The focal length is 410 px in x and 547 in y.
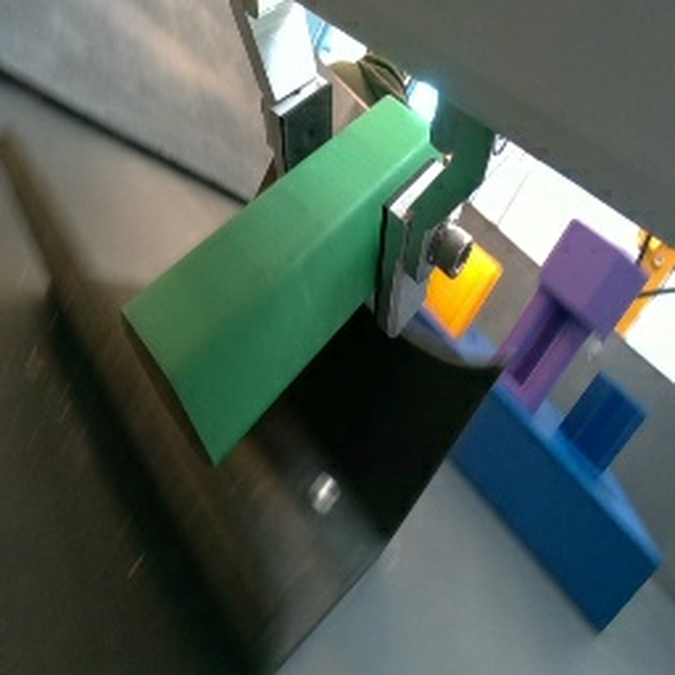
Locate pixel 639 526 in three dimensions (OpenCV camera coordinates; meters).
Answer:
(0.204, 0.093, 0.269)

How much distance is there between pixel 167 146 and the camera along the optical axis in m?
0.320

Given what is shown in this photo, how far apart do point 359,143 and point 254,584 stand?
97 mm

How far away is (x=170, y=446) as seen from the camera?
0.383ft

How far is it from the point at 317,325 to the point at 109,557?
6.6cm

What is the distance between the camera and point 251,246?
103 mm

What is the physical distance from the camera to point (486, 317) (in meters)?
0.553

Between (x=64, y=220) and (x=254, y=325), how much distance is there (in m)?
0.129

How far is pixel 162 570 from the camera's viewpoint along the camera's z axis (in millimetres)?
100

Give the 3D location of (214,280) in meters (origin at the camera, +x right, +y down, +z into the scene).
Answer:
(-0.027, -0.010, 0.098)

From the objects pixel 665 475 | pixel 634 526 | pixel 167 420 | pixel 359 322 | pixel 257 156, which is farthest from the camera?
pixel 665 475

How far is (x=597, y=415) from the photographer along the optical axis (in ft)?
1.089

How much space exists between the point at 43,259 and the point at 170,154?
195mm

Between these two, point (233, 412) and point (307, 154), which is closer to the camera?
point (233, 412)

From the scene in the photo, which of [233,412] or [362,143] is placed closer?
[233,412]

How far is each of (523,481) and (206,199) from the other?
0.924ft

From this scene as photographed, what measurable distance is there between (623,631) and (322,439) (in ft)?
0.867

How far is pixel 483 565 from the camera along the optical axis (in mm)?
213

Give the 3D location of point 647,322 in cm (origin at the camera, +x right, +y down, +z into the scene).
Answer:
(46.7, -1.6, 59.9)

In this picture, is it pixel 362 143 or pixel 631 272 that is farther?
pixel 631 272

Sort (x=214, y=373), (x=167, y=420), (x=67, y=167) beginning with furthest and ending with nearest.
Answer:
(x=67, y=167) → (x=167, y=420) → (x=214, y=373)

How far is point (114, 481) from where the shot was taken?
0.108 meters

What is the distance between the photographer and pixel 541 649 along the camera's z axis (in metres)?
0.193
